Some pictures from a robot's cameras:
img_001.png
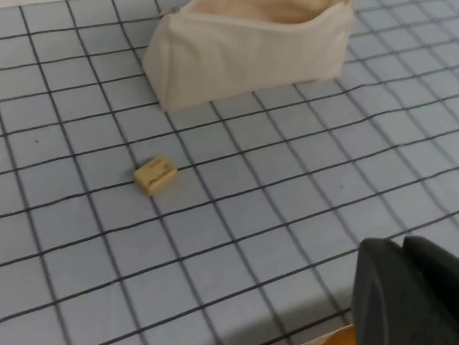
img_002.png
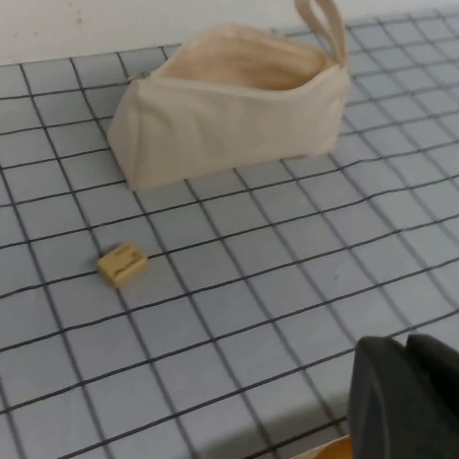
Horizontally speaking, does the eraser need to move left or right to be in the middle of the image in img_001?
Right
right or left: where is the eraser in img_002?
Left
